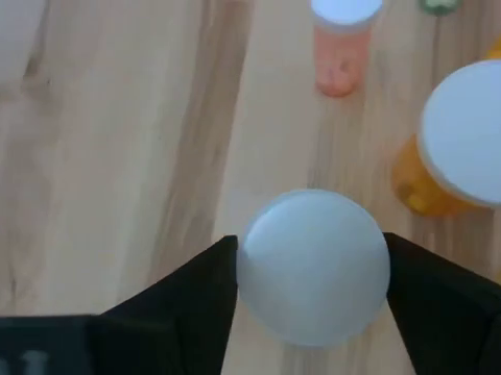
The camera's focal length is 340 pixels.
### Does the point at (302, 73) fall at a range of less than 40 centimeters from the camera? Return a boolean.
true

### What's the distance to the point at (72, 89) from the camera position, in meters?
The point at (72, 89) sits about 0.204 meters away.

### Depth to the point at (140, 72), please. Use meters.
Close to 0.197 meters.

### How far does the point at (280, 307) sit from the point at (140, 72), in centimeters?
~16.0 centimeters

